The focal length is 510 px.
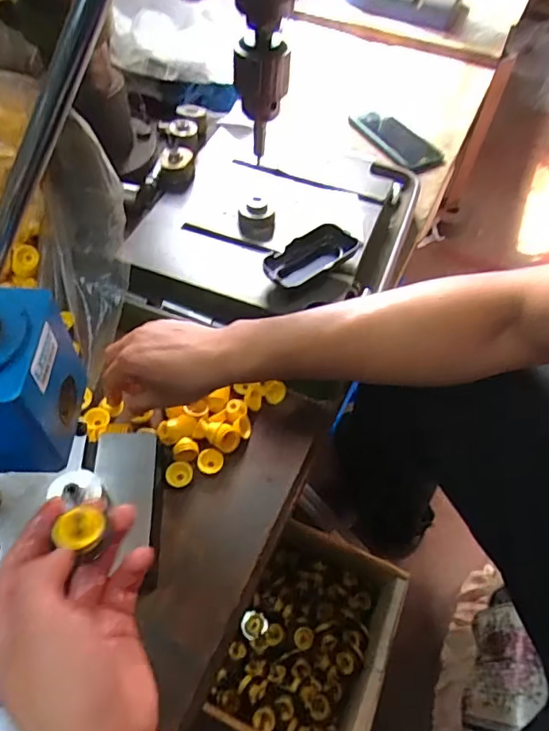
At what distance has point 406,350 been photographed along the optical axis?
417 millimetres

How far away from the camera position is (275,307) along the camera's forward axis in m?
0.531

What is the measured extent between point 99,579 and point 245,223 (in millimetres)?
397

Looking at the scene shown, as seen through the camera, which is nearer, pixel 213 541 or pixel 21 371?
pixel 21 371

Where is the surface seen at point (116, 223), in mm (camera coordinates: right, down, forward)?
(-171, -154, 550)

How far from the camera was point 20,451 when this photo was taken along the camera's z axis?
0.264 meters

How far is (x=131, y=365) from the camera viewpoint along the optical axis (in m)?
0.424

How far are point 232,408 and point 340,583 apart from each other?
337mm

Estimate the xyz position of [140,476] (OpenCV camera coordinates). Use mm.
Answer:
(-109, 91, 416)

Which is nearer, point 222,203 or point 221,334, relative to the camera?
point 221,334

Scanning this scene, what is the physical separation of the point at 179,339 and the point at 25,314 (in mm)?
197

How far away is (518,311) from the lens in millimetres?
387

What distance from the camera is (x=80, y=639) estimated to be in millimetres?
235

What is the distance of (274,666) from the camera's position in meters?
0.637

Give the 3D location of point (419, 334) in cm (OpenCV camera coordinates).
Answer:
(11.7, -2.5, 41.0)

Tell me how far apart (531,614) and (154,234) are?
0.570 m

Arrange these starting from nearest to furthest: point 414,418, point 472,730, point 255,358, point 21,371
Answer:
1. point 21,371
2. point 255,358
3. point 472,730
4. point 414,418

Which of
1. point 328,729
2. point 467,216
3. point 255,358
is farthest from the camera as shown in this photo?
point 467,216

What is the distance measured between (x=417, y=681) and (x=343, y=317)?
2.219 feet

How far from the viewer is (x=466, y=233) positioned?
125.3 centimetres

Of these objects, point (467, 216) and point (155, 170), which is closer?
point (155, 170)

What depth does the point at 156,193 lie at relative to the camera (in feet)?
2.013

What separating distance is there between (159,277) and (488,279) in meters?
0.326
